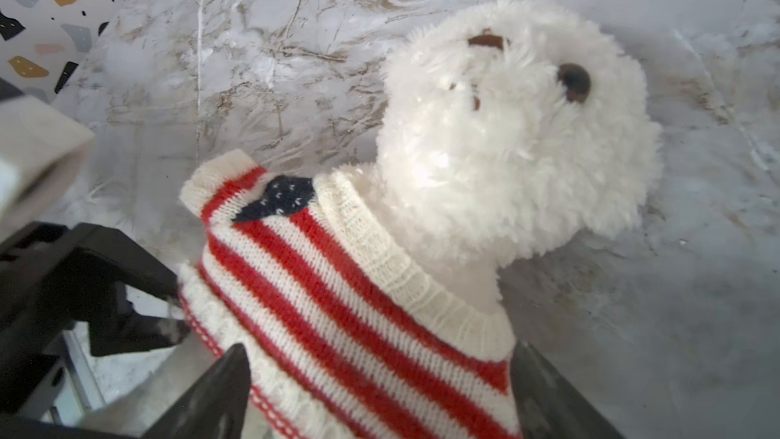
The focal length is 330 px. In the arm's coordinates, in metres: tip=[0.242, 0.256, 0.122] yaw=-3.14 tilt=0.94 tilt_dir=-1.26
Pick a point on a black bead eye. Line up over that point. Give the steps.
Black bead eye: at (571, 73)
Where the gripper would land: (409, 352)
Offset right in the image ≈ 0.074 m
Offset up in the image ≈ 0.096 m
Image right, in the arm's axes = (cos(yaw), sin(yaw)) = (cos(-3.14), sin(-3.14)) = (-1.000, -0.002)
Image up, in the arm's axes = (-sin(yaw), cos(yaw)) = (0.002, -1.000)
Move = offset right × image right + offset up × image up = 0.074 × (-1.000, -0.002) + 0.096 × (0.002, -1.000) = (-0.074, -0.096) m
Target = tip + move = (0.242, 0.256) + (-0.074, -0.096) = (0.168, 0.160) m
Distance to move = √((-0.074)² + (-0.096)²) = 0.121 m
Already lined up (within 0.02 m)? 0.121 ≥ 0.02, so no
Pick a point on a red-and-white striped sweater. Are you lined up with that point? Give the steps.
Red-and-white striped sweater: at (379, 363)
Where the gripper would land: (409, 352)
Offset right in the image ≈ -0.011 m
Offset up in the image ≈ -0.004 m
Image right, in the arm's axes = (cos(yaw), sin(yaw)) = (cos(-3.14), sin(-3.14)) = (-1.000, -0.002)
Image up, in the arm's axes = (-sin(yaw), cos(yaw)) = (0.002, -1.000)
Move = offset right × image right + offset up × image up = -0.011 × (-1.000, -0.002) + (-0.004) × (0.002, -1.000) = (0.011, 0.004) m
Target = tip + move = (0.242, 0.256) + (0.011, 0.004) = (0.253, 0.260) m
Distance to move = √(0.011² + 0.004²) = 0.012 m
Lined up (within 0.02 m)? 0.012 < 0.02, so yes
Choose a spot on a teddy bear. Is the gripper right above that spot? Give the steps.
Teddy bear: at (344, 271)
Where the gripper would land: (409, 352)
Offset right in the image ≈ -0.023 m
Offset up in the image ≈ 0.028 m
Image right, in the arm's axes = (cos(yaw), sin(yaw)) = (cos(-3.14), sin(-3.14)) = (-1.000, -0.002)
Image up, in the arm's axes = (-sin(yaw), cos(yaw)) = (0.002, -1.000)
Move = offset right × image right + offset up × image up = -0.023 × (-1.000, -0.002) + 0.028 × (0.002, -1.000) = (0.023, -0.028) m
Target = tip + move = (0.242, 0.256) + (0.023, -0.028) = (0.265, 0.228) m
Distance to move = √(0.023² + (-0.028)²) = 0.036 m
Lined up (within 0.02 m)? 0.036 ≥ 0.02, so no
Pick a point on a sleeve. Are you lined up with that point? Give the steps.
Sleeve: at (225, 185)
Where the gripper would land: (409, 352)
Offset right in the image ≈ -0.084 m
Offset up in the image ≈ 0.068 m
Image right, in the arm's axes = (cos(yaw), sin(yaw)) = (cos(-3.14), sin(-3.14)) = (-1.000, -0.002)
Image up, in the arm's axes = (-sin(yaw), cos(yaw)) = (0.002, -1.000)
Move = offset right × image right + offset up × image up = -0.084 × (-1.000, -0.002) + 0.068 × (0.002, -1.000) = (0.084, -0.068) m
Target = tip + move = (0.242, 0.256) + (0.084, -0.068) = (0.326, 0.188) m
Distance to move = √(0.084² + (-0.068)²) = 0.108 m
Lined up (within 0.02 m)? 0.108 ≥ 0.02, so no
